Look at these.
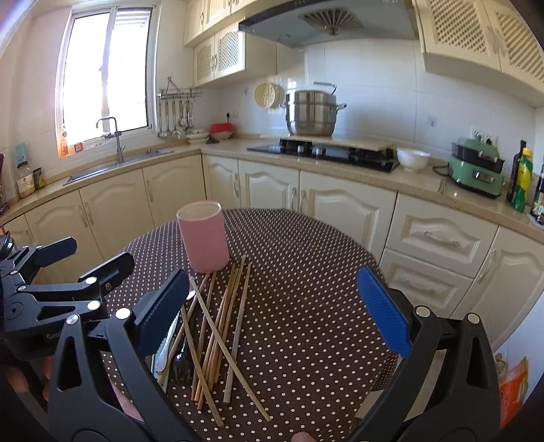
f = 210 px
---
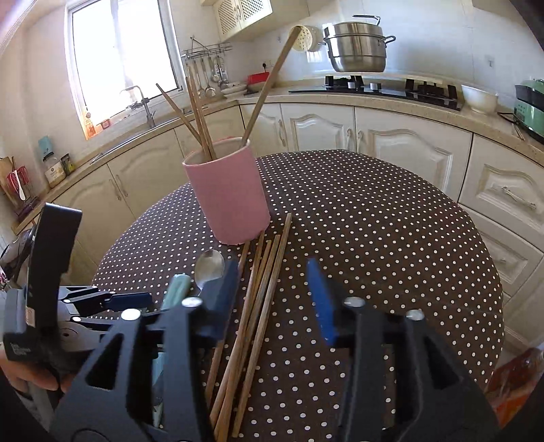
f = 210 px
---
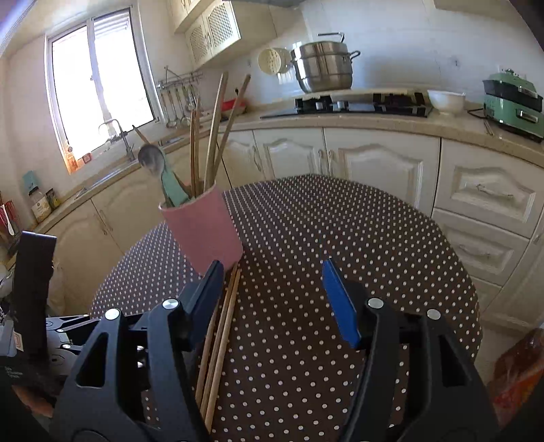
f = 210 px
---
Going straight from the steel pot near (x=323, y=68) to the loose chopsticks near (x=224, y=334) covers 0.965 m.
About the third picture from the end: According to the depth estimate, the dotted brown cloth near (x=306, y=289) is 0.317 m from the camera.
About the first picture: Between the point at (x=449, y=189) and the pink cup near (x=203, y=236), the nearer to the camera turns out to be the pink cup near (x=203, y=236).
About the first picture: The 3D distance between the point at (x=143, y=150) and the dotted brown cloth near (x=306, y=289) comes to 1.734 m.
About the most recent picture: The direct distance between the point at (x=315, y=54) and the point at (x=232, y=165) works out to 0.820 m.
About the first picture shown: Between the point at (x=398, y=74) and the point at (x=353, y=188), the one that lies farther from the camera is the point at (x=398, y=74).
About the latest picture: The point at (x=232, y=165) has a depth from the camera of 1.279 m.
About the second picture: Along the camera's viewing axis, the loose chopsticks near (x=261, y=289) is 0.186 m out.
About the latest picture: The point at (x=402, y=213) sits 0.275 m from the camera.
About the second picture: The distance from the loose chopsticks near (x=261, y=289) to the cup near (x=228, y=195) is 0.099 m.
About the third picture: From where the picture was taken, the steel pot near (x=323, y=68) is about 0.742 m away.
